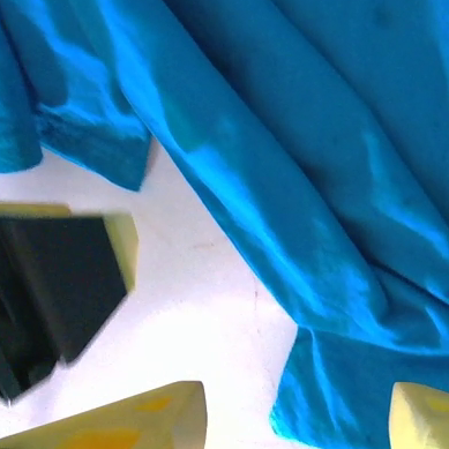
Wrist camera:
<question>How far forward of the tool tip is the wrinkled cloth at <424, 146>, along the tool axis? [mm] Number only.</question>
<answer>125</answer>
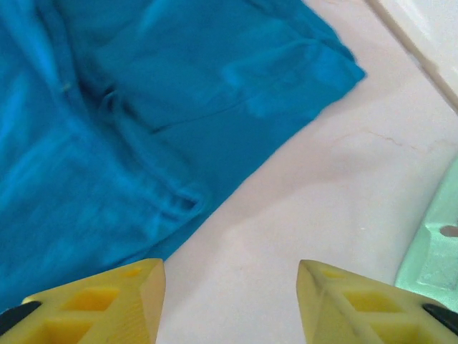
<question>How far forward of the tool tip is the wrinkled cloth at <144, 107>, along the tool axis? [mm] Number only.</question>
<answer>161</answer>
